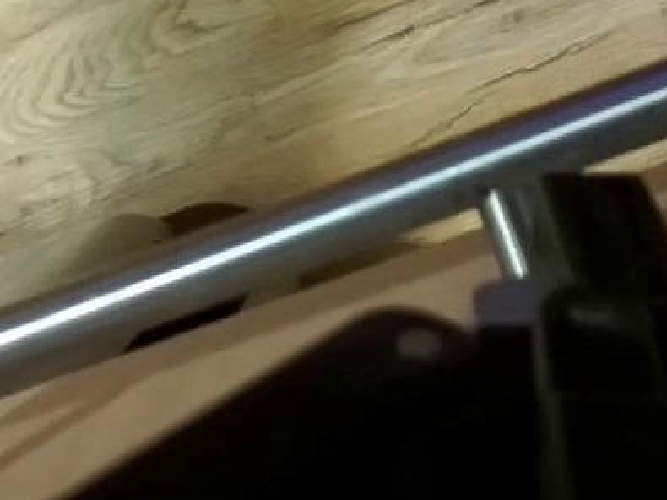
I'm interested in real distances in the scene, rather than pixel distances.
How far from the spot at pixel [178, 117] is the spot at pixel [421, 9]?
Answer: Approx. 211 mm
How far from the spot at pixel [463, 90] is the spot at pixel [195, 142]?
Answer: Approx. 217 mm
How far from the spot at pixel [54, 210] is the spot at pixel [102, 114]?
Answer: Approx. 89 mm
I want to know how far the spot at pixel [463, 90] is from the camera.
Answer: Approx. 954 mm
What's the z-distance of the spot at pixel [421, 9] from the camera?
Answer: Approx. 942 mm
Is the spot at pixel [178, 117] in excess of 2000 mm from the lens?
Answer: No
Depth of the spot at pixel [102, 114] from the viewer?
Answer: Approx. 988 mm
